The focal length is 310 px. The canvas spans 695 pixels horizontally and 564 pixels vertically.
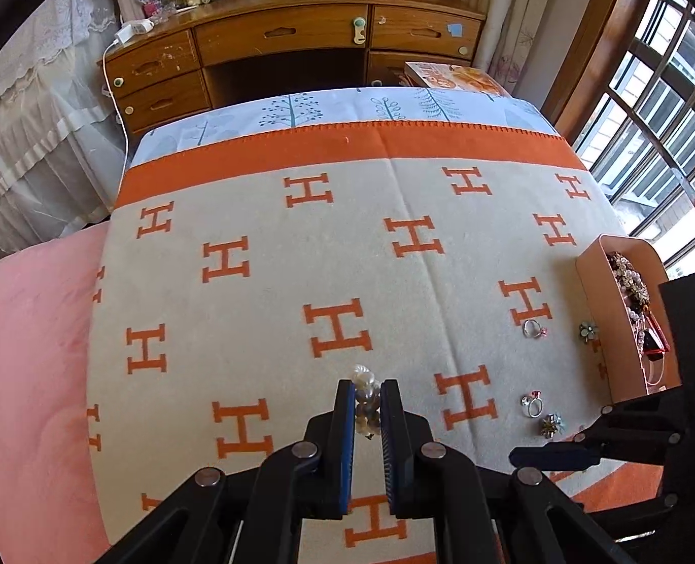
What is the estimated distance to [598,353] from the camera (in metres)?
0.229

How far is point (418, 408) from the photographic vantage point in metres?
0.213

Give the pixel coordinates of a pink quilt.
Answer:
[23, 348]

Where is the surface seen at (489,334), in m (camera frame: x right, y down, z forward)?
(0.118, 0.042, 0.239)

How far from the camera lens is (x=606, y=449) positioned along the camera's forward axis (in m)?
0.109

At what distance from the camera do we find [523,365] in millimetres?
227

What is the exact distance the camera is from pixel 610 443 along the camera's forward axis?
0.108 m

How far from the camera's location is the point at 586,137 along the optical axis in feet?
2.191

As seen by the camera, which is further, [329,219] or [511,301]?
[329,219]

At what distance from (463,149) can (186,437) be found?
419 millimetres

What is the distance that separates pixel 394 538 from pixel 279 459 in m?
0.182

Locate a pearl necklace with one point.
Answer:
(367,383)

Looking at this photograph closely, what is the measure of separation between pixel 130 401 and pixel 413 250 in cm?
28.9

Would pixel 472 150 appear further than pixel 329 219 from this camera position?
Yes

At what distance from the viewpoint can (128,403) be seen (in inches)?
8.22

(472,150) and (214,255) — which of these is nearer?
(214,255)

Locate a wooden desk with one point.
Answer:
[287, 39]

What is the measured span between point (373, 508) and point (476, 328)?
0.165 metres

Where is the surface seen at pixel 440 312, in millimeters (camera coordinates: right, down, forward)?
(76, 24, 248)

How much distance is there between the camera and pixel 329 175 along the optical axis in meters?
0.317
